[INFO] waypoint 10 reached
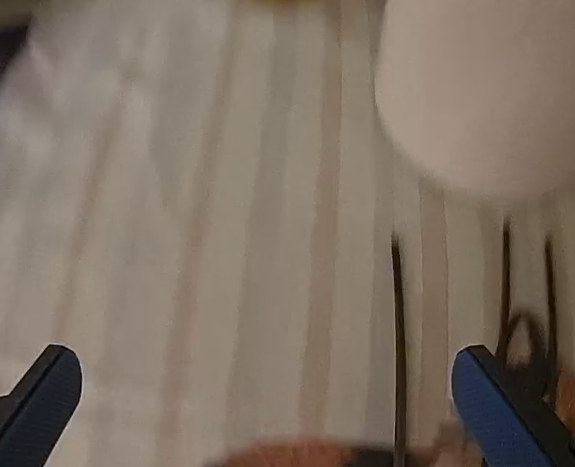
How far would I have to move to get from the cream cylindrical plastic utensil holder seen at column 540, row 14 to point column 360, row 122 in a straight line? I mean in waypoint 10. 163 millimetres
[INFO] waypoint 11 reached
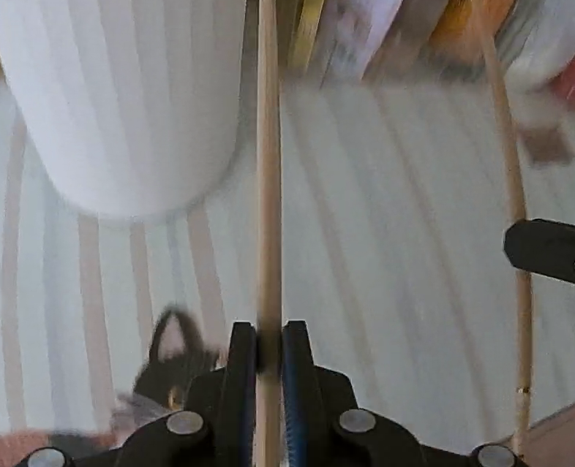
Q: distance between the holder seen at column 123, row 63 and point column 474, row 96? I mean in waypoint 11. 370 millimetres
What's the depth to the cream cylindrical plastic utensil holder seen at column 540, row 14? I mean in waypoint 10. 126 millimetres
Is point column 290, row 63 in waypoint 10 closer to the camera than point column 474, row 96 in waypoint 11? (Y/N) Y
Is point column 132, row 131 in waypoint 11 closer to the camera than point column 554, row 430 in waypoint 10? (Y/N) N
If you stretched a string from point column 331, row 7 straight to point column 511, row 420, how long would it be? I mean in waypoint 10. 330 millimetres
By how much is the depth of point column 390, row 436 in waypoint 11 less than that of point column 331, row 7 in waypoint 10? 250 millimetres
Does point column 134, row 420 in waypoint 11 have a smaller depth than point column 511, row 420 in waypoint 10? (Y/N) N
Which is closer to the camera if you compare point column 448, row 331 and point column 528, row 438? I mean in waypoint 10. Point column 528, row 438
